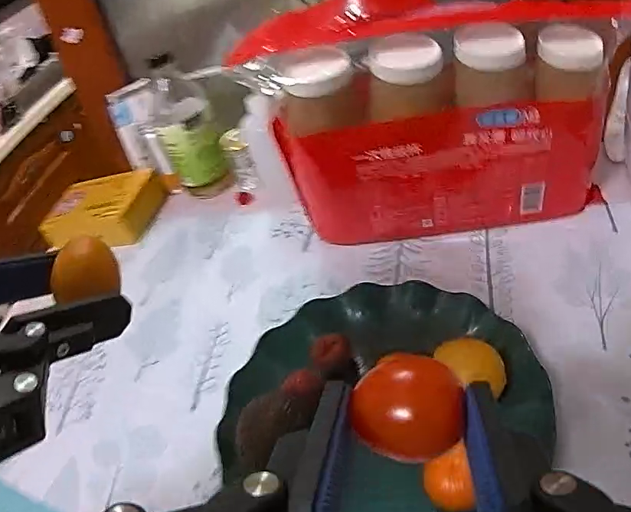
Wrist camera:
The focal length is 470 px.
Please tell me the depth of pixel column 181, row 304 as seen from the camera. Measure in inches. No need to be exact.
19in
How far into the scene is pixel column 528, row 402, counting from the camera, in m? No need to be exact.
0.28m
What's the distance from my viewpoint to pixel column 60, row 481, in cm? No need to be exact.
36cm
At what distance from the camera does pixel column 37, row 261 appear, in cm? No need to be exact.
17cm
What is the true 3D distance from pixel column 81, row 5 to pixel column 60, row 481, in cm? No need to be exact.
59cm
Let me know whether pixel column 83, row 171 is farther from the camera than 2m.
no
